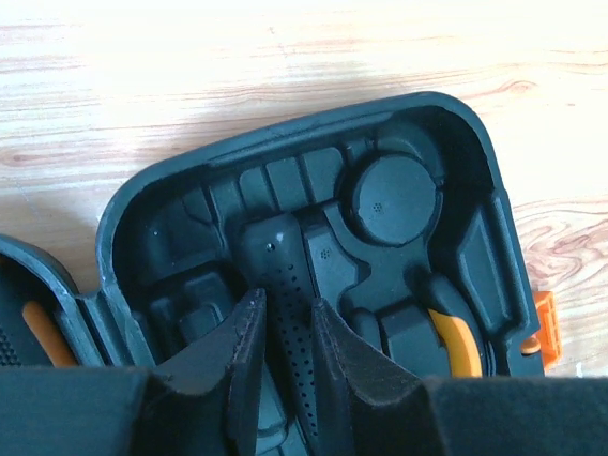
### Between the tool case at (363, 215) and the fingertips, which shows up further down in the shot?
the fingertips

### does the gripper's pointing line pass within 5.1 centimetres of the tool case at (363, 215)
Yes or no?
yes

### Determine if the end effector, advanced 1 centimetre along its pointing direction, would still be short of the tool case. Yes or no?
yes

